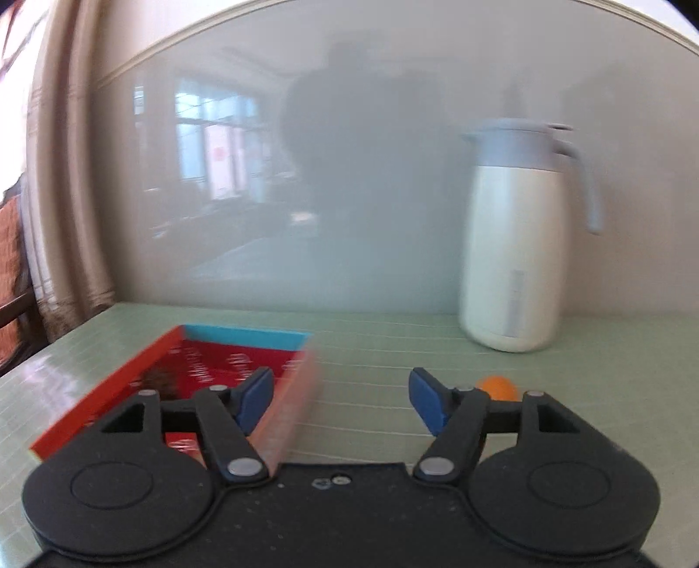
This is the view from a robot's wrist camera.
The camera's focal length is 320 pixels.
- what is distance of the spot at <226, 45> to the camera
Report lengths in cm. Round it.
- 40 cm
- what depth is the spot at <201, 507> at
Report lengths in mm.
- 42 mm
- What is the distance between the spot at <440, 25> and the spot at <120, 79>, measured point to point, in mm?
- 639 mm
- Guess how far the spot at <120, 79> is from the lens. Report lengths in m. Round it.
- 0.46 m
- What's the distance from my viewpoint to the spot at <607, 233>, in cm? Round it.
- 36 cm
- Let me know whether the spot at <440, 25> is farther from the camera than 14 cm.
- Yes
